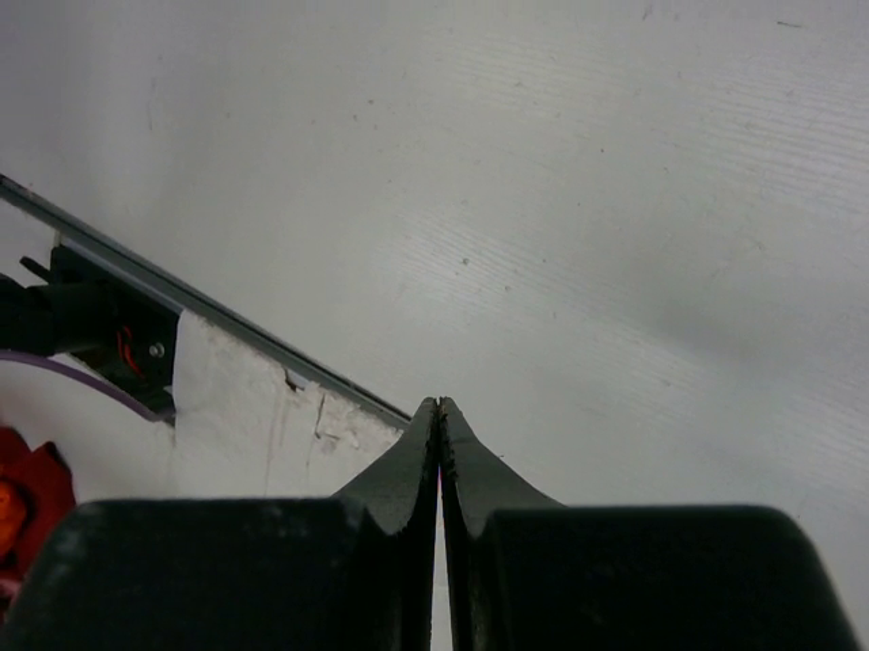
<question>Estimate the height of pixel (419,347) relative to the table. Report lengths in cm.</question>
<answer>0.0</answer>
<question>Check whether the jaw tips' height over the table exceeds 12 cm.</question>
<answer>yes</answer>
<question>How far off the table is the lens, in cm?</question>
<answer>29.8</answer>
